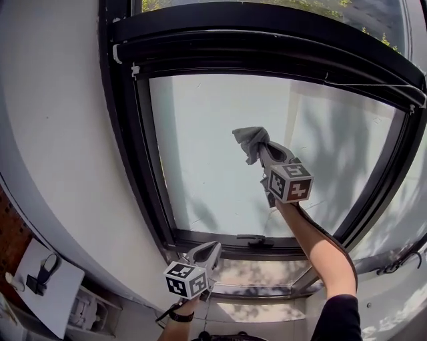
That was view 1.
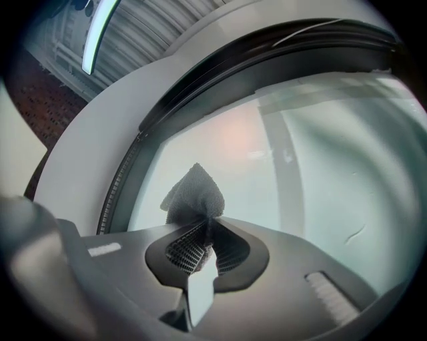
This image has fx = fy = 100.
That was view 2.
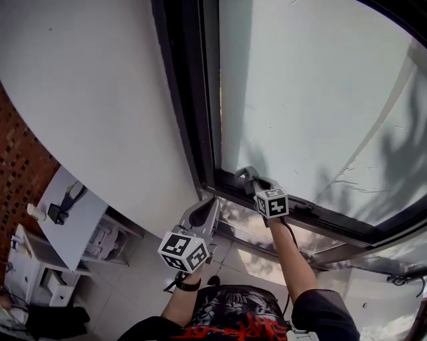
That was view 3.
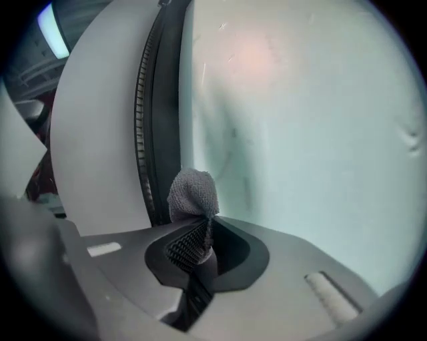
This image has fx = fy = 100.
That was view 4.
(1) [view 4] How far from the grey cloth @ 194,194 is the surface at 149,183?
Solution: 16.0 centimeters.
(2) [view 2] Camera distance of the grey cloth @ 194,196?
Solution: 10.7 centimeters.
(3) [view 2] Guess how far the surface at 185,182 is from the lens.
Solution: 11.2 centimeters.
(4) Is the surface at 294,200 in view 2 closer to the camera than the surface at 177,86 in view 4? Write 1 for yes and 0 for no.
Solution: 1
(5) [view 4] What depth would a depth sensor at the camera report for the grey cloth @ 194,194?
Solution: 9.9 centimeters.
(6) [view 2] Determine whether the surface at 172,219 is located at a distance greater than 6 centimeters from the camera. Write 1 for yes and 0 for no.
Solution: 1
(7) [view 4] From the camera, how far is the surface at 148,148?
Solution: 18.3 centimeters.
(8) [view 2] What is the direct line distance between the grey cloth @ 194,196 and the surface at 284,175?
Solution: 9.7 centimeters.
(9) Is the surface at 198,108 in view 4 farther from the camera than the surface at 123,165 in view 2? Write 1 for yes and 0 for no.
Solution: 0
